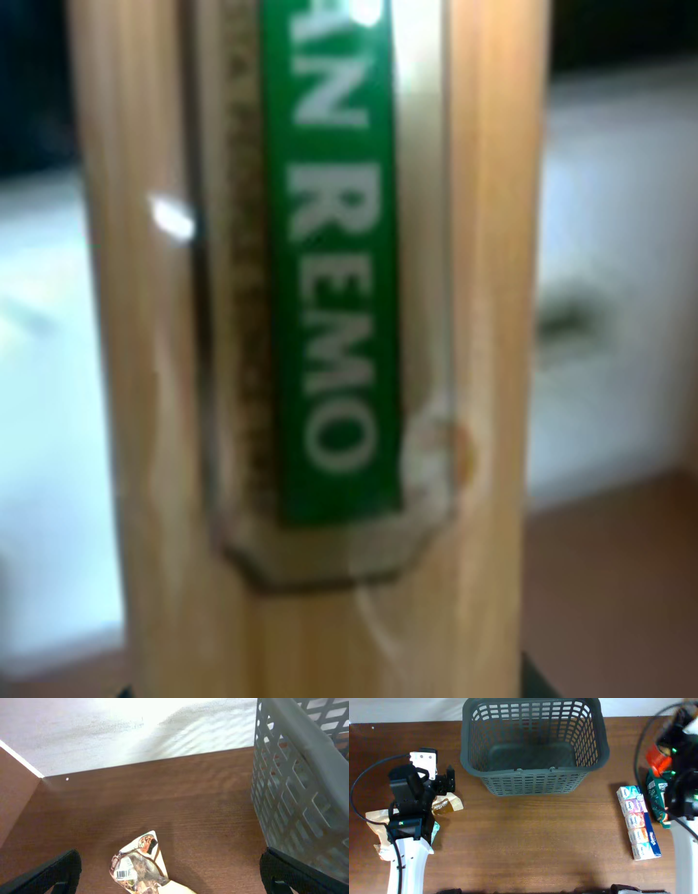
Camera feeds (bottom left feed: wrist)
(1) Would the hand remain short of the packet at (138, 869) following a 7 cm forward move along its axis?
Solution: Yep.
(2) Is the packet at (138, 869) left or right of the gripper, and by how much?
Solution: It comes to 65 mm to the left.
